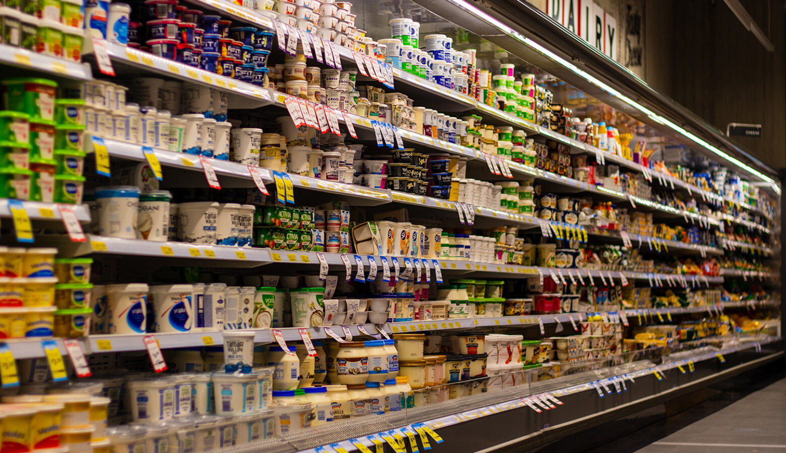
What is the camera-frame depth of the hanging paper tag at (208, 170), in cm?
279.7
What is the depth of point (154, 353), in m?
2.512
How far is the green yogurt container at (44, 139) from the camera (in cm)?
222.1
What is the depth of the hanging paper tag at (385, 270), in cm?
379.9
